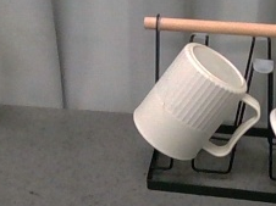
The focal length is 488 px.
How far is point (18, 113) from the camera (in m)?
0.692
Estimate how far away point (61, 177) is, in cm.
56.8
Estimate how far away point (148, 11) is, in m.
0.609
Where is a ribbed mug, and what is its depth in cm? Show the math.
Location: (189, 100)
Endpoints: (164, 154), (234, 67)
Size in the image = √((234 - 164)² + (154 - 67)²) = 112 px
True size ≈ 11.4 cm
Distance from the camera = focal length × true size / size in the image = 488 × 11.4 / 112 = 49.7 cm
